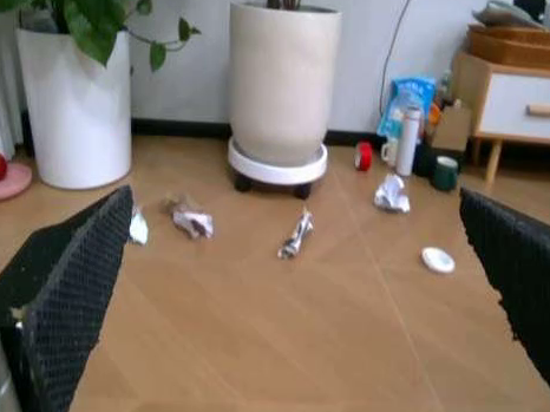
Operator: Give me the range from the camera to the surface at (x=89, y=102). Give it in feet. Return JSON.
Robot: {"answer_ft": 4.0}
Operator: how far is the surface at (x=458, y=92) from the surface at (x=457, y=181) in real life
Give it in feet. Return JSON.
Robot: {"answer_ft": 1.0}
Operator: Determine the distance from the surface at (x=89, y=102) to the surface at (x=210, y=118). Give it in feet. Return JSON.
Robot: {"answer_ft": 2.1}
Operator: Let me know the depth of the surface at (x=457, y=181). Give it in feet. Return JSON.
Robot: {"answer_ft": 5.4}
